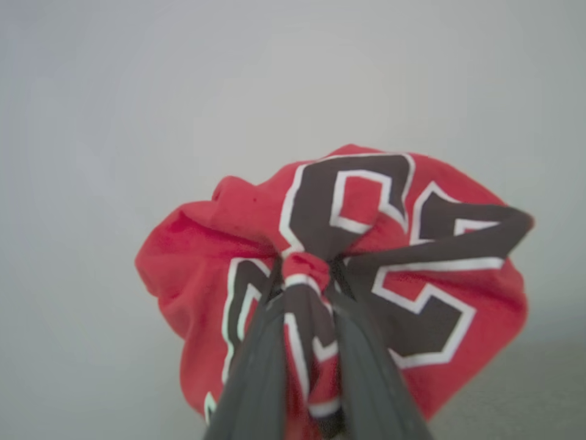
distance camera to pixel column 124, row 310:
568 mm
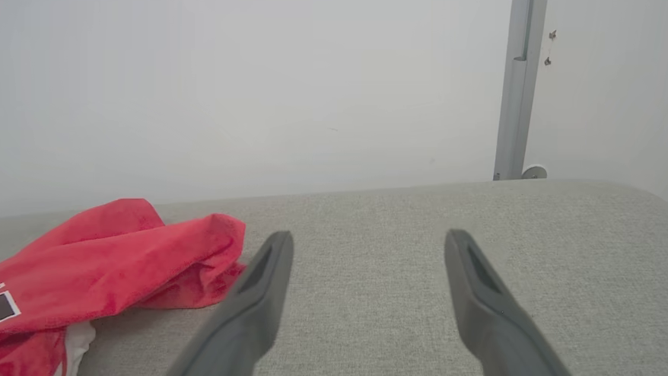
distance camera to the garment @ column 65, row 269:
275 mm
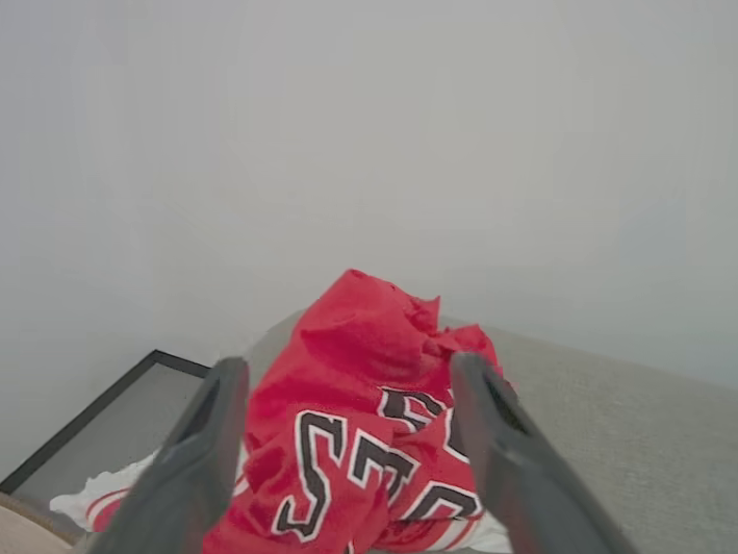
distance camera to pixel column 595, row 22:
448 mm
